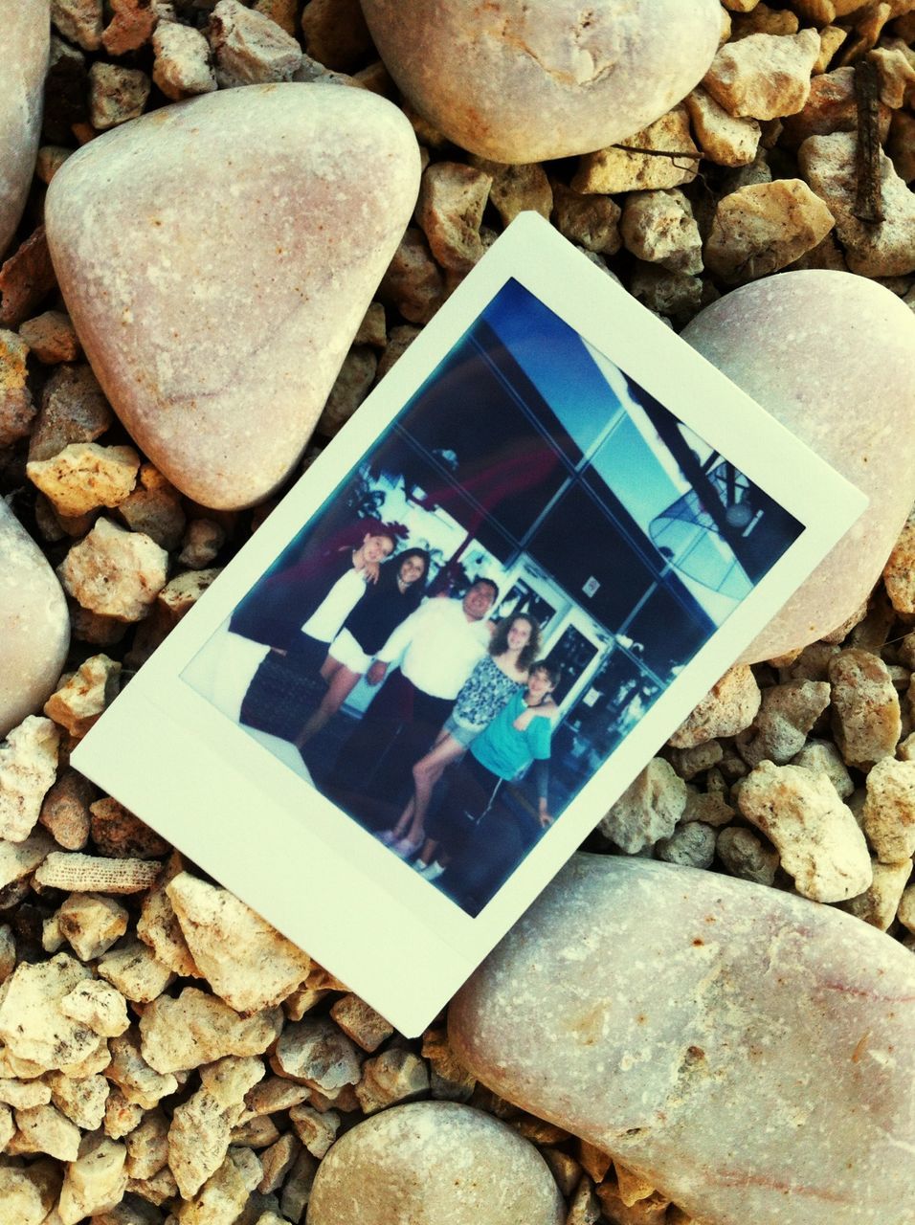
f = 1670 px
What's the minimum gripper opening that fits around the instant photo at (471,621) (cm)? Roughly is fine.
roughly 5 cm

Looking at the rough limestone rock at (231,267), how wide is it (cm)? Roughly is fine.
It measures about 5 cm.

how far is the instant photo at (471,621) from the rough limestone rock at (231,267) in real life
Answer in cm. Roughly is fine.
5 cm or so.

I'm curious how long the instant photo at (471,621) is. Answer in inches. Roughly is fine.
Probably 3 in.

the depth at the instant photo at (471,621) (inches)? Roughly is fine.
Maybe 8 in.

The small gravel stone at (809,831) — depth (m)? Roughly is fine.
0.21 m or so.

